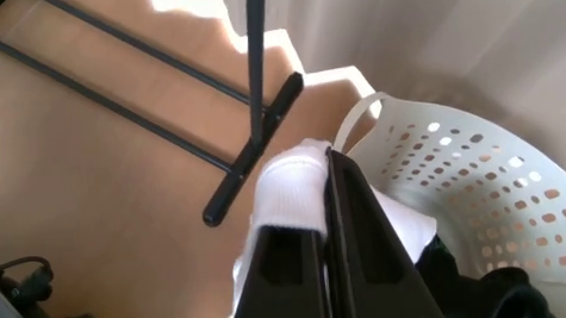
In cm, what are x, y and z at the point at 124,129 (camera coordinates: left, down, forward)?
(35.7, -6.6, 87.8)

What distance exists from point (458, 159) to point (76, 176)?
2.514 feet

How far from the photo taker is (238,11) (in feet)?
2.906

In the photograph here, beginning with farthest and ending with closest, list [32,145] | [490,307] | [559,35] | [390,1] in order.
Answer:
[32,145], [390,1], [559,35], [490,307]

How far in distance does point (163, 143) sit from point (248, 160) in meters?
0.199

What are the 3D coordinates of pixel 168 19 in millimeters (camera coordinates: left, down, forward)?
(289, -352, 997)

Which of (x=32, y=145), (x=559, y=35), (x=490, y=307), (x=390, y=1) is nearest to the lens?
(x=490, y=307)

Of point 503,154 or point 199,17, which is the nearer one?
point 503,154

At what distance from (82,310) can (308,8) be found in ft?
2.412

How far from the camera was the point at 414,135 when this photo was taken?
61.2 cm

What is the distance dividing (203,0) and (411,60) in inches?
21.19

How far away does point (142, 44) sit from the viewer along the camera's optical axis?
3.093ft

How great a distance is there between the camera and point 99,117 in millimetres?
885

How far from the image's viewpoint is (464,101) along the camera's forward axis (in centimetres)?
79.4

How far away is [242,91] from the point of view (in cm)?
93.5

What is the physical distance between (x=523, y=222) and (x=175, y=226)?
25.81 inches

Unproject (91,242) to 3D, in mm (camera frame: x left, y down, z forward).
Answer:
(392, 171, 782)

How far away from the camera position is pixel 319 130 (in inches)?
35.67

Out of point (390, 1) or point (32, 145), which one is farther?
point (32, 145)

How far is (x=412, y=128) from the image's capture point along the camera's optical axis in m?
0.594

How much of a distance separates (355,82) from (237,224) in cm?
44.8

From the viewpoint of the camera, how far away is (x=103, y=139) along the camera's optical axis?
86.5 cm
